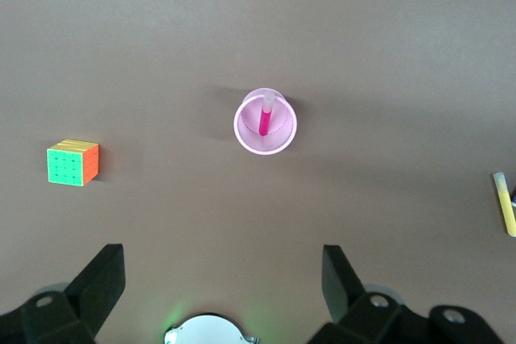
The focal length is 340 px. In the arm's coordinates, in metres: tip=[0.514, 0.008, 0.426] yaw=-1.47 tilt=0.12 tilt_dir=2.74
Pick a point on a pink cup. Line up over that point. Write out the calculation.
Pink cup: at (242, 136)
Where the gripper would land: (253, 126)
Error right in the picture ~ -0.014 m
Error up in the picture ~ -0.004 m
Picture right, in the arm's axes = (cos(yaw), sin(yaw)) = (cos(-1.47), sin(-1.47)) = (0.101, -0.995)
Picture up, in the arm's axes = (-sin(yaw), cos(yaw)) = (0.995, 0.101)
Move = error right * picture right + error up * picture up = -0.014 * (0.101, -0.995) + (-0.004) * (0.995, 0.101) = (-0.005, 0.014) m
New position = tip + move = (0.514, 0.008) + (-0.005, 0.014) = (0.509, 0.022) m
Distance to move = sqrt((-0.005)**2 + 0.014**2) = 0.015 m
Lined up already (within 0.02 m)? 0.015 < 0.02, so yes
